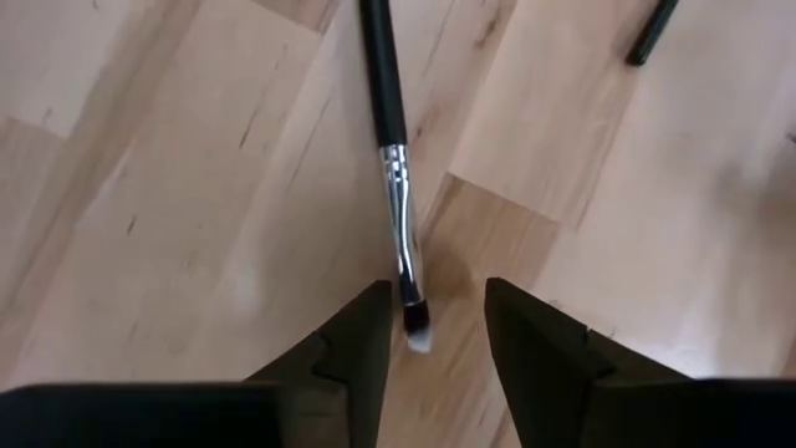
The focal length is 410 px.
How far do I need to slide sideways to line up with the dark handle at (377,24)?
0.7 inches to the left.

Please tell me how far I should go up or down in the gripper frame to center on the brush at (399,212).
0.9 inches up.

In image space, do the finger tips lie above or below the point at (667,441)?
Above.

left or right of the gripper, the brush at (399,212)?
Left.

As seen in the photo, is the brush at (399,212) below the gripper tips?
No.

